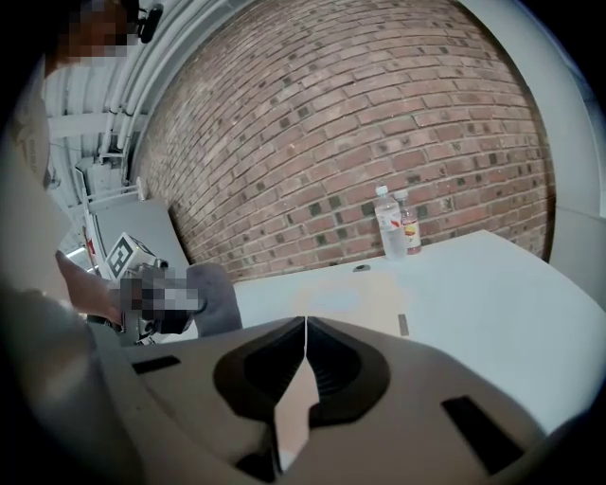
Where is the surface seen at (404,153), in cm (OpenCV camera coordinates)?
(32.1, -29.3, 35.7)

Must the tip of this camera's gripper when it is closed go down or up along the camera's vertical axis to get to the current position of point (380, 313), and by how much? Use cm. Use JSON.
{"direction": "down", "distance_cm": 8.9}

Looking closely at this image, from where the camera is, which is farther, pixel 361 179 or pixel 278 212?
pixel 278 212

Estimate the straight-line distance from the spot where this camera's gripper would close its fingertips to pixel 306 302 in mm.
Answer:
316

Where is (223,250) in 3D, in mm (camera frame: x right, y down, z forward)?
(-478, 32, 778)

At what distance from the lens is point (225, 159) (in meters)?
0.58

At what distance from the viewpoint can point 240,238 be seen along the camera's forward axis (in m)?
0.70

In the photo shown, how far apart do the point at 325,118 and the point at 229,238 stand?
70.7 cm

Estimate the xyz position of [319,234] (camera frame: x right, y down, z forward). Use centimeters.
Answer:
(5.7, -4.2, 55.1)

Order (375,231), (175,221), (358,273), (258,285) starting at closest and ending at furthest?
(358,273) → (375,231) → (258,285) → (175,221)

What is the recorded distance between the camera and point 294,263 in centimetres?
63.7

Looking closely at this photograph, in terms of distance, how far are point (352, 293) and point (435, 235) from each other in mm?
370

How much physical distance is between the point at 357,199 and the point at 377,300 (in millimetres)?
329

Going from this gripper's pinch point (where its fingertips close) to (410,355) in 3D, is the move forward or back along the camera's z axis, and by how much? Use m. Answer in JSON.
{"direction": "back", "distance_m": 0.058}

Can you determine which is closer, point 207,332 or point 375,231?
point 207,332

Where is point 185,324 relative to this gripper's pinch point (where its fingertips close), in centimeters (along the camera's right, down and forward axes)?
(-19.1, 7.8, 7.0)

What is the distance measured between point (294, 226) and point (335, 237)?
0.567 ft

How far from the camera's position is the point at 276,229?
610 mm

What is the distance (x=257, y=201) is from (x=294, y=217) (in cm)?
19.1

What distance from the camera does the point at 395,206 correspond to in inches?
13.94

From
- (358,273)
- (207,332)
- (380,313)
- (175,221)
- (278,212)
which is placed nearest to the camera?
(207,332)

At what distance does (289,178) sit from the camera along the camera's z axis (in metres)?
0.52

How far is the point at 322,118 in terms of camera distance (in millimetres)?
400

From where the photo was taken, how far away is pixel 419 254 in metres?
0.38

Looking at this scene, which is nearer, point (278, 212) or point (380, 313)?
point (380, 313)

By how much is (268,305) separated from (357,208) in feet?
1.48

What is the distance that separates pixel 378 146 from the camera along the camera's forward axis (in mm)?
379
